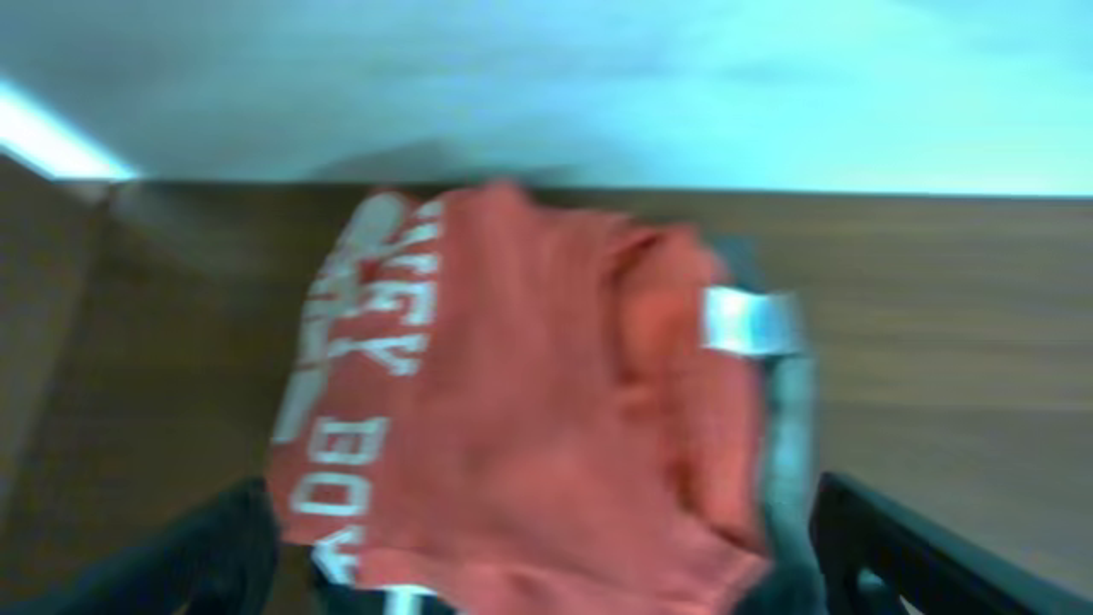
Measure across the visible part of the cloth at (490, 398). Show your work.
Actual size ~ 23.7 cm
Edges: (286, 398), (759, 398)
Apparent size = 759 - 286 = 473 px
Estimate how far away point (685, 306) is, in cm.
25.8
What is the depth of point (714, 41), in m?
0.271
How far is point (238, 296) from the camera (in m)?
0.404
